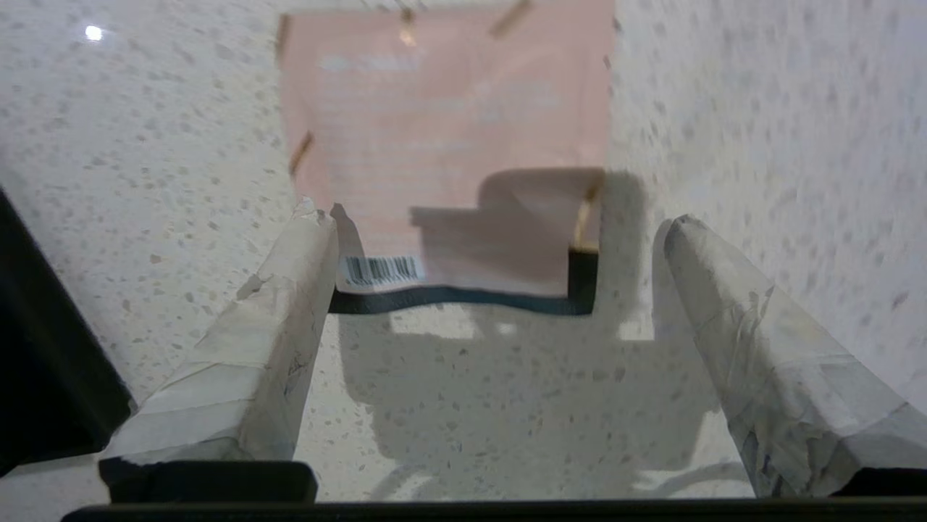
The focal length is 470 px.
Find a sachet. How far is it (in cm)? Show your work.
Pixel: (450, 145)
Edge pixels: (290, 158), (605, 158)
Apparent span = 605 - 290 = 315 px
Real span ≈ 8.6 cm
Distance from the camera = focal length · real span / apparent span = 470 · 8.6 / 315 = 12.8 cm
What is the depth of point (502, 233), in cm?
13.0
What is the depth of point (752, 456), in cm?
8.2
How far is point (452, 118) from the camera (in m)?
0.121
